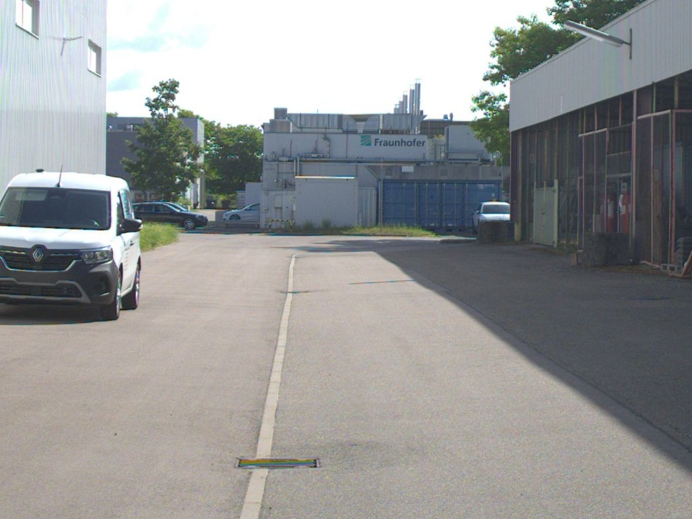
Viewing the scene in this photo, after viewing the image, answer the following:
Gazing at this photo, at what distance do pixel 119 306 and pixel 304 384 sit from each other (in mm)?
7442

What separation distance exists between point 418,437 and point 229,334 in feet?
31.5

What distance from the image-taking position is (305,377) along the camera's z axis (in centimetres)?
1783

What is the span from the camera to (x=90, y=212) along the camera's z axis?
2604cm

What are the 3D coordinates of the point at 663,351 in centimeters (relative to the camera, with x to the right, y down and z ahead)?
(311, 90, 1963)

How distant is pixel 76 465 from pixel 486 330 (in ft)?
38.6

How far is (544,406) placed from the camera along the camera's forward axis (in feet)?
48.6

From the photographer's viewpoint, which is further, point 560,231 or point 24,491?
point 560,231

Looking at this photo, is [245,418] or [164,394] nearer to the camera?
[245,418]

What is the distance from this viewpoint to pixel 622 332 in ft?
73.1

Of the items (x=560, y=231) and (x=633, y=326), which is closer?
(x=633, y=326)

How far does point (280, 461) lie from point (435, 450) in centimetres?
98

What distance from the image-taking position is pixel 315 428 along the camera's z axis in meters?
14.0

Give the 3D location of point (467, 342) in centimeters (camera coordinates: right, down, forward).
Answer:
(128, 88, 2109)

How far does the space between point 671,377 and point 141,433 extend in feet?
17.9

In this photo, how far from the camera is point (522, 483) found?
36.3 feet

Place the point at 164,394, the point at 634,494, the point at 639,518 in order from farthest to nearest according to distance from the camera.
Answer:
the point at 164,394, the point at 634,494, the point at 639,518

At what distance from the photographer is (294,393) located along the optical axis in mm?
16485

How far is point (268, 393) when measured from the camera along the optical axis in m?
16.4

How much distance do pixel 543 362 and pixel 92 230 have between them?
7597mm

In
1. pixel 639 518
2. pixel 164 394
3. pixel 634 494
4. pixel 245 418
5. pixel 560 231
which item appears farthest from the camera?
pixel 560 231

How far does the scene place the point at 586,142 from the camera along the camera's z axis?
189 ft

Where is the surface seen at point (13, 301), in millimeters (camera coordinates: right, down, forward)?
(-4025, 503, 24110)
